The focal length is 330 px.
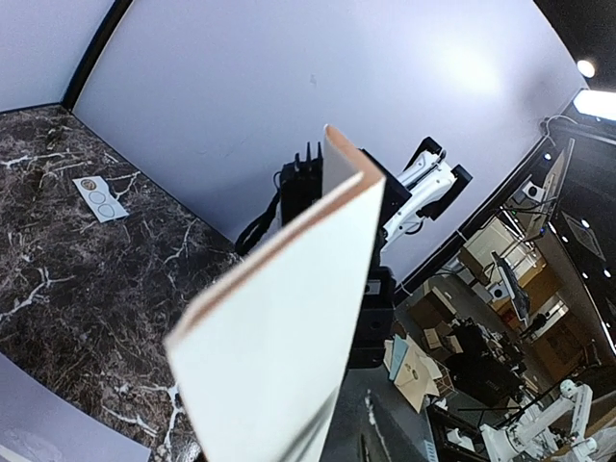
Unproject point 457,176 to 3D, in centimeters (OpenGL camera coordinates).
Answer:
(22.7, 8.0, -43.5)

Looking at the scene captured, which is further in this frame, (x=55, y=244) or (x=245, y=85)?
(x=245, y=85)

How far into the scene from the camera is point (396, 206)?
25.1 centimetres

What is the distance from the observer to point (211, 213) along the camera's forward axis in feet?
2.585

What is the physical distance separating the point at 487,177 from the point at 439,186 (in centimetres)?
39.2

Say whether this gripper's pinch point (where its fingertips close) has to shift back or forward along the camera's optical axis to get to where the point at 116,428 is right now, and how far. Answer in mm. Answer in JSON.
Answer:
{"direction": "forward", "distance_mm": 186}

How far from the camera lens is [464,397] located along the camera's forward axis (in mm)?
3036

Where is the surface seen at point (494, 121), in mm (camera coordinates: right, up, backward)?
(453, 257, -650)

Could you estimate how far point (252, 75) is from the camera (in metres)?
0.664

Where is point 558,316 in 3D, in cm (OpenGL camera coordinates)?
(424.8, -137.7, -414.6)

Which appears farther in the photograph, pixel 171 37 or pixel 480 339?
pixel 480 339

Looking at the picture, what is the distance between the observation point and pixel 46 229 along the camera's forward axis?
39.2 centimetres

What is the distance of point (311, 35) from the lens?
2.037ft

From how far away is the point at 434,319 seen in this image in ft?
11.572

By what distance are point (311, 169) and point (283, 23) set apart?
0.631m

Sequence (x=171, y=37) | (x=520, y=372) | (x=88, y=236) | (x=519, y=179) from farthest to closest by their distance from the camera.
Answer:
(x=520, y=372) > (x=519, y=179) > (x=171, y=37) > (x=88, y=236)

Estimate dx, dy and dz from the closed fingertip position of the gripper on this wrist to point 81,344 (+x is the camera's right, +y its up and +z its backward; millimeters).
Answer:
(-265, -81, -230)

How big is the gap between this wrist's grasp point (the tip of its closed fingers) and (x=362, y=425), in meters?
0.561

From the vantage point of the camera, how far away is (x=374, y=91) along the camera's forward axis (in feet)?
2.158

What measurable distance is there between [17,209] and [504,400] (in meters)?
4.536

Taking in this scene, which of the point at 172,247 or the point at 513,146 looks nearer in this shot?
the point at 172,247

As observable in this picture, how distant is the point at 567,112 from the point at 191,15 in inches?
35.62

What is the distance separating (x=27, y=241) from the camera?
0.352 m

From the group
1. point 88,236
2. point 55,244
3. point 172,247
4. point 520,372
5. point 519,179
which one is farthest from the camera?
point 520,372

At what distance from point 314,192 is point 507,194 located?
2.449 ft

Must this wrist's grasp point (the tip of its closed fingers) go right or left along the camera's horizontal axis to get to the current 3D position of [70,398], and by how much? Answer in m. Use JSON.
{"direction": "left", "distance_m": 0.249}

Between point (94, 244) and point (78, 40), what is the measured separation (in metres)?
0.524
